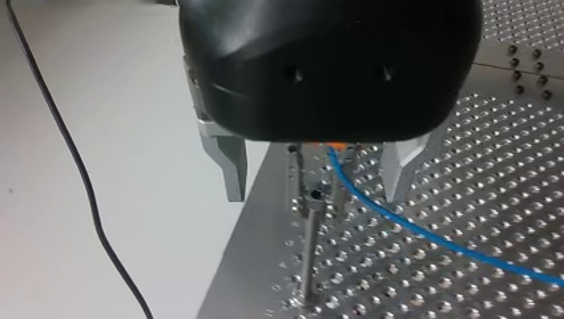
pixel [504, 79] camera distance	49.2 centimetres
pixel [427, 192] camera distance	37.3 centimetres
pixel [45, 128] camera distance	43.8 centimetres
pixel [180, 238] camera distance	35.0 centimetres
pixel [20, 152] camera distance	41.1 centimetres
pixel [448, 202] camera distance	36.8 centimetres
